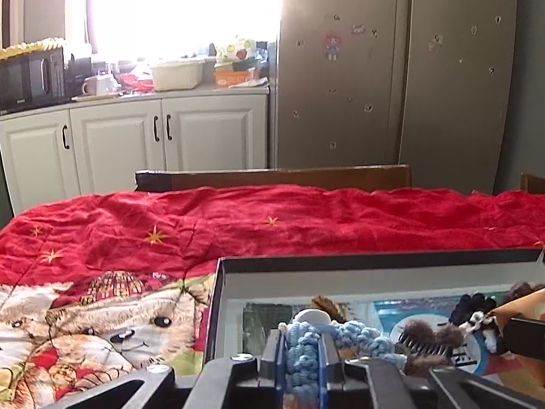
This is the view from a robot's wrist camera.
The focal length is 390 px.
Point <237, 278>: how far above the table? 2.3cm
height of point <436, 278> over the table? 1.5cm
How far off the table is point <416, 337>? 3.4cm
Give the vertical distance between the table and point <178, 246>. 0.0cm
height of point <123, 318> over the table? 0.0cm
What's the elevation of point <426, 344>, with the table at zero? 3.5cm
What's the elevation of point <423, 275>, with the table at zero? 1.8cm
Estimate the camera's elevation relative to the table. 20.7cm
